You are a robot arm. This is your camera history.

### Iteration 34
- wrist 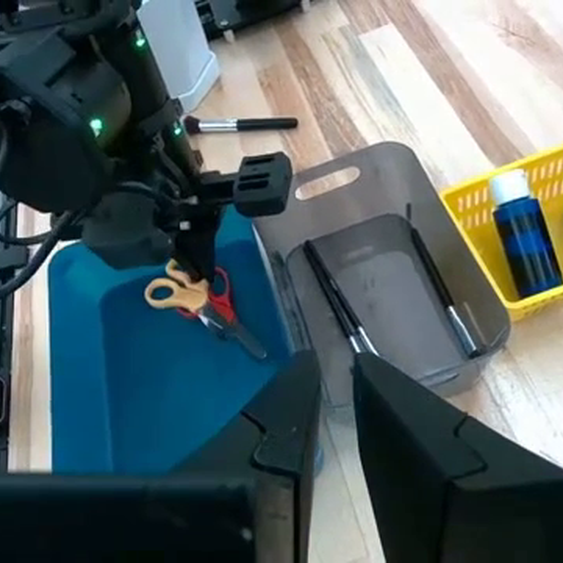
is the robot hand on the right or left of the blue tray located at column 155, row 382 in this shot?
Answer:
right
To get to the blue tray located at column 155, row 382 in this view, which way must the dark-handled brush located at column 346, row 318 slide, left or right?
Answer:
left

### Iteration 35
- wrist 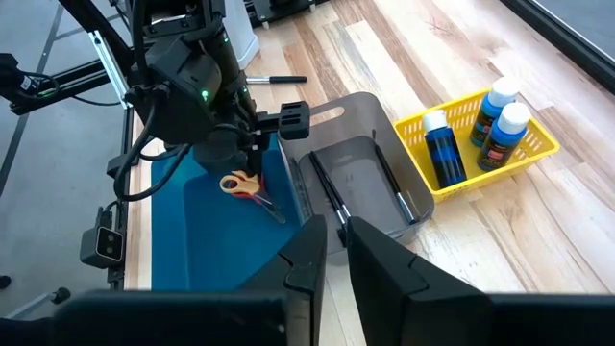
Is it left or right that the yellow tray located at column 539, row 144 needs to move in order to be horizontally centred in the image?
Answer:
left
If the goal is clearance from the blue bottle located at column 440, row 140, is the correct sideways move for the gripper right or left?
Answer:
left
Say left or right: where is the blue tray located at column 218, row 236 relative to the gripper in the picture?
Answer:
left

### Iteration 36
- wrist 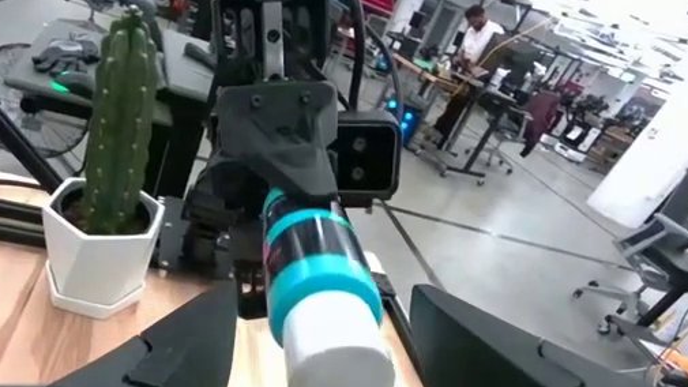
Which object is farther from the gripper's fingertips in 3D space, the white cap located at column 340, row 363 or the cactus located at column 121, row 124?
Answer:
cactus
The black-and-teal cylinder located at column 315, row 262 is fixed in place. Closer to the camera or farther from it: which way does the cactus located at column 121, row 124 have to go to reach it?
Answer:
closer
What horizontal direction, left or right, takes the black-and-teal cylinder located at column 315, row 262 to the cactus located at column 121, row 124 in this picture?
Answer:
left
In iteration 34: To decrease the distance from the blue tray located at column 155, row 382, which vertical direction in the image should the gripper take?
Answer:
down
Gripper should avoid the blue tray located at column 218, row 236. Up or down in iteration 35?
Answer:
up
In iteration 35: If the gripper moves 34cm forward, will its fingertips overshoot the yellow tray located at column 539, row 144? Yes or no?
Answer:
Yes
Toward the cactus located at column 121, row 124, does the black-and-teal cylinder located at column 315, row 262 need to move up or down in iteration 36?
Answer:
up
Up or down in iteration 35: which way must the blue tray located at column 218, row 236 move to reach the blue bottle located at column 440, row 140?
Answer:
up
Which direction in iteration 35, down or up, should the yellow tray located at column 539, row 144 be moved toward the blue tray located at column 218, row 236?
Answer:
down
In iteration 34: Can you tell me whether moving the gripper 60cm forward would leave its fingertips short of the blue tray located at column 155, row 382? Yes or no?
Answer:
No
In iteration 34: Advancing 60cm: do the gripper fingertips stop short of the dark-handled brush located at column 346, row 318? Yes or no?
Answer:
No
